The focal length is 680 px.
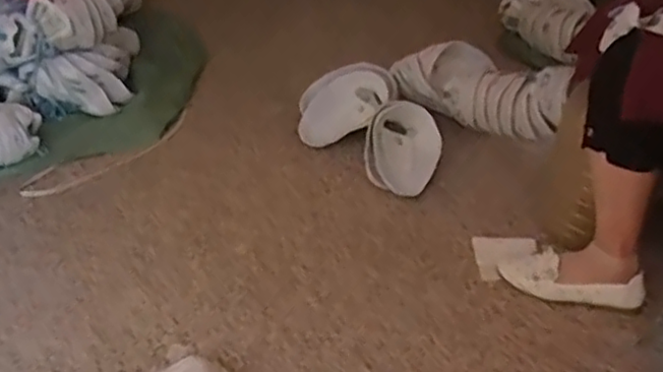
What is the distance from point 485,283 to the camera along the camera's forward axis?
1.200 m

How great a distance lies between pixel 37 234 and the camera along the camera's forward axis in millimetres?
1258

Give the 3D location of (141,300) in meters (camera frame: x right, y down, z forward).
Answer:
(-0.318, 0.192, 1.139)

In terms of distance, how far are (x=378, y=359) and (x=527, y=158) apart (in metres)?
0.613

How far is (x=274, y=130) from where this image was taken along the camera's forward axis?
61.05 inches

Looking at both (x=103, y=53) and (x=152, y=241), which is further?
(x=103, y=53)

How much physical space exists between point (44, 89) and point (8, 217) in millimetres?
330

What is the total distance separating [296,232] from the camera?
1.274m

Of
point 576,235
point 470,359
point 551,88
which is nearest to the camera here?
point 470,359

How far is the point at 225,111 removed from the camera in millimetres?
1646

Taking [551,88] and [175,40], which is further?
[175,40]

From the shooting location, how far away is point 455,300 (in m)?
1.156

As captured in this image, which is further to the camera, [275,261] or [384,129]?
[384,129]

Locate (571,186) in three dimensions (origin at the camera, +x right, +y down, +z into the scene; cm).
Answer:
(42.1, 0.1, 119.1)

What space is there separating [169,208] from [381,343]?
0.501 meters

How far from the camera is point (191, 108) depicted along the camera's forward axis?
1653mm

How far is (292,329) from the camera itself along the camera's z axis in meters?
1.108

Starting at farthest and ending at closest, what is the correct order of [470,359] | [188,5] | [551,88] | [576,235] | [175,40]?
[188,5] > [175,40] > [551,88] > [576,235] > [470,359]

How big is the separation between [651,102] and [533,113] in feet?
1.435

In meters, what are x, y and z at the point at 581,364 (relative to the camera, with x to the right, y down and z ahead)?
(0.382, 0.273, 1.039)

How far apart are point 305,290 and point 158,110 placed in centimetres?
68.4

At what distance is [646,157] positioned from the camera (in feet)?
3.212

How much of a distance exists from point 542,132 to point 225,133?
0.699 meters
